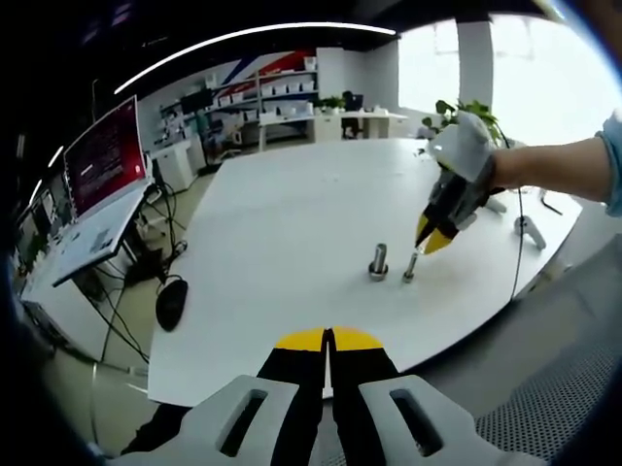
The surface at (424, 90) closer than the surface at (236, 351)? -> no
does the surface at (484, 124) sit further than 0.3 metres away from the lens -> no
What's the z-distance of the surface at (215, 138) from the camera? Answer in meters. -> Looking through the camera, the surface at (215, 138) is about 3.68 metres away.
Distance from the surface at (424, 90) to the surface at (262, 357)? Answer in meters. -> Between the surface at (262, 357) and the surface at (424, 90), the distance is 4.16 metres.
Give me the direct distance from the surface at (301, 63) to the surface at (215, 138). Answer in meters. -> Between the surface at (301, 63) and the surface at (215, 138), the distance is 3.03 metres.
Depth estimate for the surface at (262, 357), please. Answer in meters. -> The surface at (262, 357) is at a depth of 0.24 metres.
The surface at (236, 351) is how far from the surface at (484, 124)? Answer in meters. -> The vector from the surface at (484, 124) to the surface at (236, 351) has a length of 0.44 metres.
